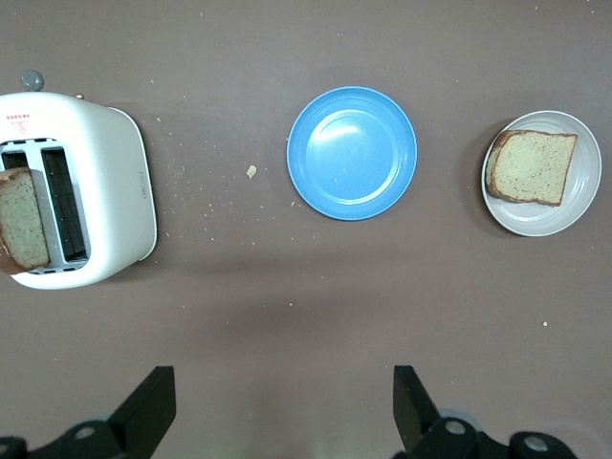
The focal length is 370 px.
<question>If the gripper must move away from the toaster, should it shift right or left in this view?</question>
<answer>right</answer>
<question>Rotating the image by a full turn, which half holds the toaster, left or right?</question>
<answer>left</answer>
